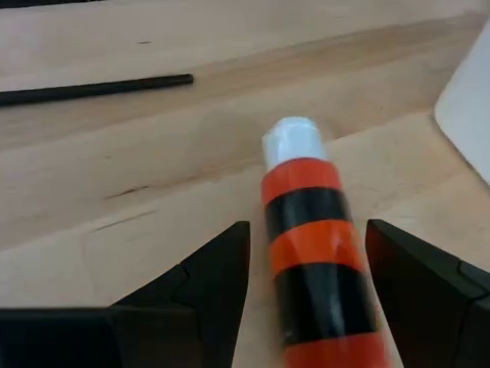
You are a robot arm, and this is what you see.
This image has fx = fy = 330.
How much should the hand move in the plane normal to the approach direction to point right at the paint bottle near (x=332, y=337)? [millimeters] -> 3 right, 21 down
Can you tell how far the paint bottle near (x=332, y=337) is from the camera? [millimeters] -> 96
